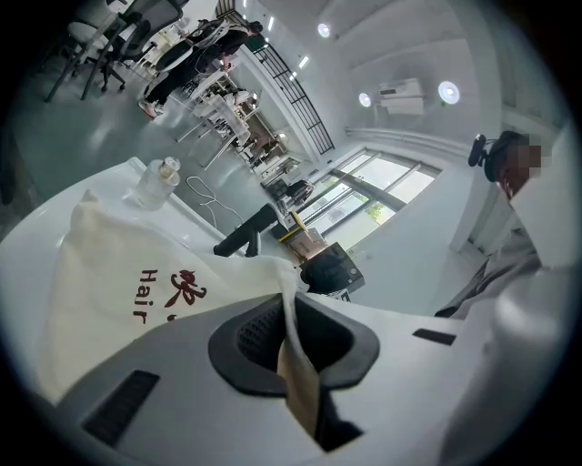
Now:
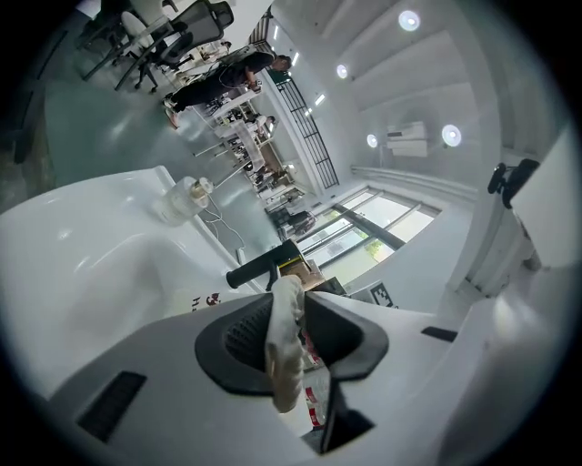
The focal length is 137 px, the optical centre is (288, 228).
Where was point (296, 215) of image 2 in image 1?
[294, 185]
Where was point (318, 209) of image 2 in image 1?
[316, 177]
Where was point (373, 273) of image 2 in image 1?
[375, 236]
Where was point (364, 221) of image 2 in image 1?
[363, 184]
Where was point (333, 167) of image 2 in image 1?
[326, 130]
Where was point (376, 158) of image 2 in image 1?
[371, 118]
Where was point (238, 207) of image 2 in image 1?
[232, 185]
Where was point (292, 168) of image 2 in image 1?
[283, 137]
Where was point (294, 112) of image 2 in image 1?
[277, 78]
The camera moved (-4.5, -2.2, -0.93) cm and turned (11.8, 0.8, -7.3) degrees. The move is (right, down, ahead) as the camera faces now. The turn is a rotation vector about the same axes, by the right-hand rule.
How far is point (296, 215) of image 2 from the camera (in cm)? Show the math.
Same point in image 1: (294, 185)
Lens distortion: small
With the camera's turn undone = (294, 185) rotated by (-11.8, -0.8, 7.3) degrees = (295, 215)
Disparity in x = 295 - 296 = -1 px, too small to triangulate
Depth ≈ 494.1 cm
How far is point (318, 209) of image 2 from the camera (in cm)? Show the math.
Same point in image 1: (316, 177)
Lens distortion: small
With the camera's turn undone = (316, 177) rotated by (-11.8, -0.8, 7.3) degrees = (317, 211)
Disparity in y = 211 - 209 = 2 px, too small to triangulate
Depth ≈ 523.4 cm
